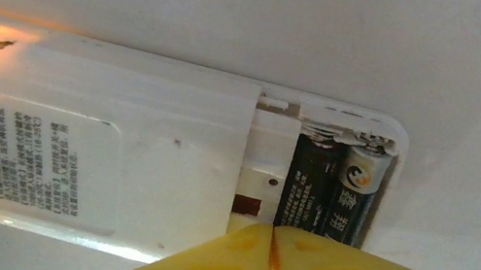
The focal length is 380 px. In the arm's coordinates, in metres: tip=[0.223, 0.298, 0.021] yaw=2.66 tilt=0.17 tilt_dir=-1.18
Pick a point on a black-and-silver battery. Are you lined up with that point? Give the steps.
Black-and-silver battery: pixel (362, 170)
Where the gripper would land: (281, 214)
Error right in the image ≈ 0.018 m
Error up in the image ≈ 0.023 m
Image right, in the arm's axes = (cos(yaw), sin(yaw)) = (cos(2.66), sin(2.66)) = (-0.886, 0.463)
Image up, in the arm's axes = (-sin(yaw), cos(yaw)) = (-0.463, -0.886)
Move = error right * image right + error up * image up = 0.018 * (-0.886, 0.463) + 0.023 * (-0.463, -0.886) = (-0.027, -0.012) m
New position = tip + move = (0.223, 0.298) + (-0.027, -0.012) = (0.196, 0.286) m
Length of the move = sqrt((-0.027)^2 + (-0.012)^2) = 0.030 m
Lined up (within 0.02 m)? 0.030 >= 0.02, so no
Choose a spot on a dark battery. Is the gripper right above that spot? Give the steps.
Dark battery: pixel (310, 180)
Where the gripper would land: (281, 214)
Error right in the image ≈ 0.008 m
Error up in the image ≈ 0.020 m
Image right, in the arm's axes = (cos(yaw), sin(yaw)) = (cos(2.66), sin(2.66)) = (-0.886, 0.463)
Image up, in the arm's axes = (-sin(yaw), cos(yaw)) = (-0.463, -0.886)
Move = error right * image right + error up * image up = 0.008 * (-0.886, 0.463) + 0.020 * (-0.463, -0.886) = (-0.016, -0.014) m
New position = tip + move = (0.223, 0.298) + (-0.016, -0.014) = (0.207, 0.284) m
Length of the move = sqrt((-0.016)^2 + (-0.014)^2) = 0.021 m
Lined up (within 0.02 m)? 0.021 >= 0.02, so no
